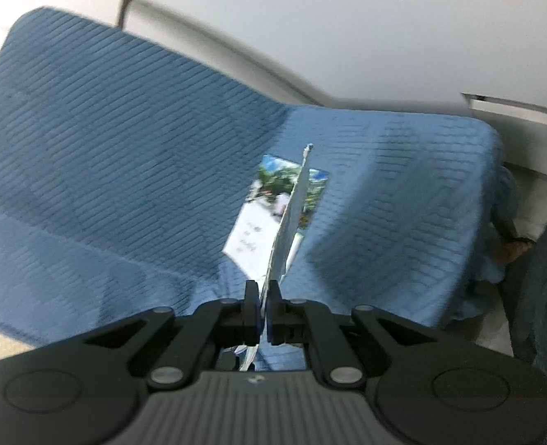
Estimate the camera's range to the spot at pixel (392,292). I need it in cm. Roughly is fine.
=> 27 cm
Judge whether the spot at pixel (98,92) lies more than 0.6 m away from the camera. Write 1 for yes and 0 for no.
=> 0
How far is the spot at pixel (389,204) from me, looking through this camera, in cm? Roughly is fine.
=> 30 cm
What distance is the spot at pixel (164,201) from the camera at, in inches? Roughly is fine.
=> 19 in
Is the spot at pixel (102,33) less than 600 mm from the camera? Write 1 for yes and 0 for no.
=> 1
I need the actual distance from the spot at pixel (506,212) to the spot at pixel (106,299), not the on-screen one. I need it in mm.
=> 700 mm
